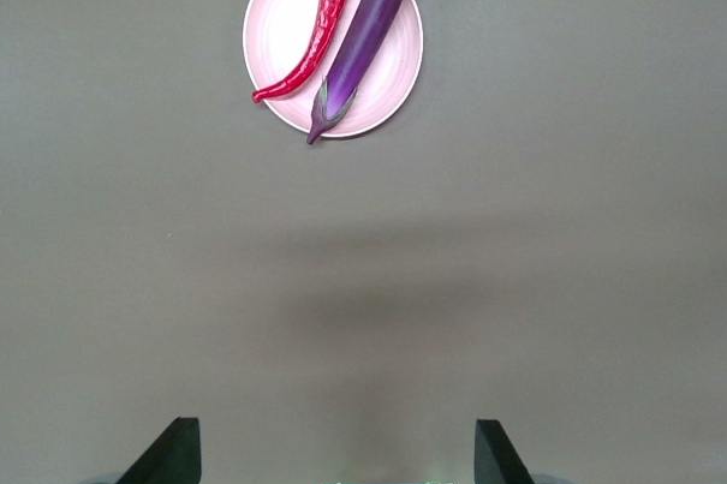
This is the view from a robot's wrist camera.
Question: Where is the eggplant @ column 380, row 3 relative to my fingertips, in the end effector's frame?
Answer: You'd move 0.021 m right, 0.286 m up and 0.326 m forward.

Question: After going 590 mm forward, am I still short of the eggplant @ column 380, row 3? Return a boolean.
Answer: False

